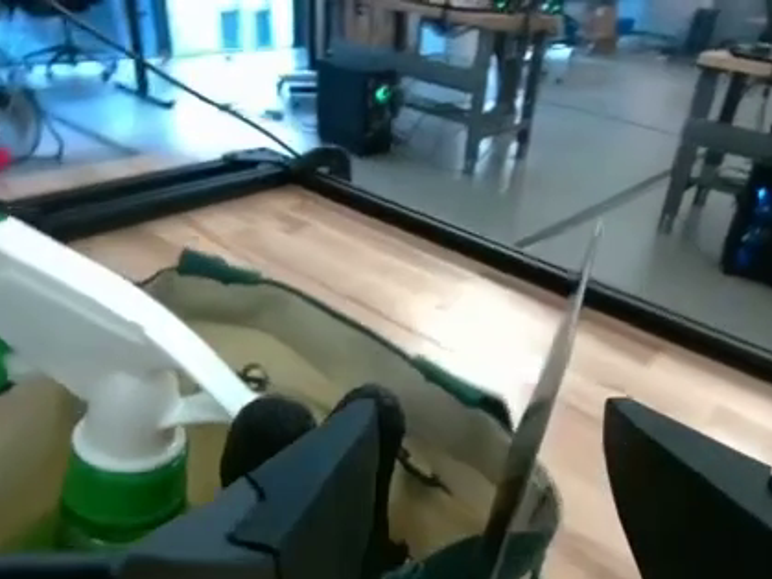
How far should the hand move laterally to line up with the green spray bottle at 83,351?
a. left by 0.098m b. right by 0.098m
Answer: a
